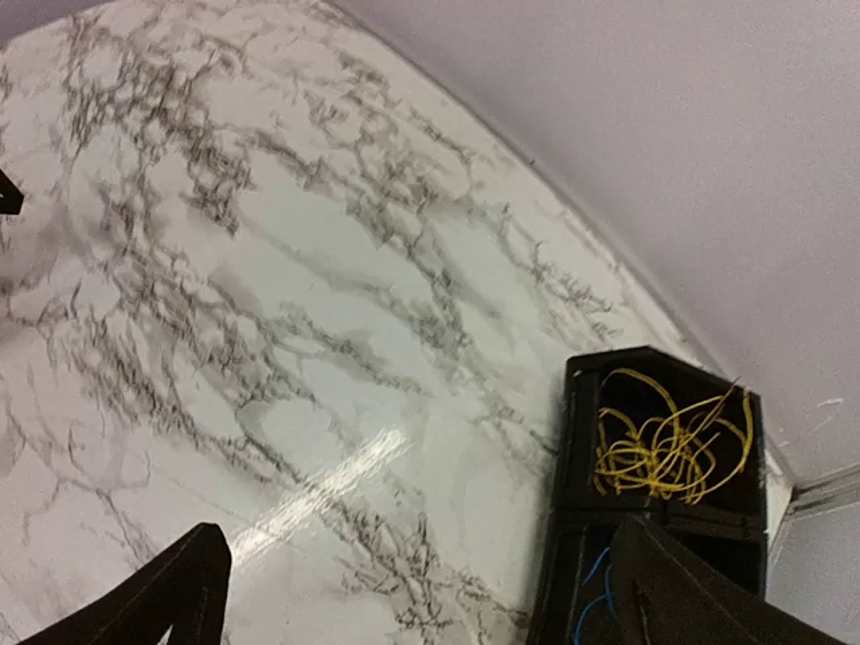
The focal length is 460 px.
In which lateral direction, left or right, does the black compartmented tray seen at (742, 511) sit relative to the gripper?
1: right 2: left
1

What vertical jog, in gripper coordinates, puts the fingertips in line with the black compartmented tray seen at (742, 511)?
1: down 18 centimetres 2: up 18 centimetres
1

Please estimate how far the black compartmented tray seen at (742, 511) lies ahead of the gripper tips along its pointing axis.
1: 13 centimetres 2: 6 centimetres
1

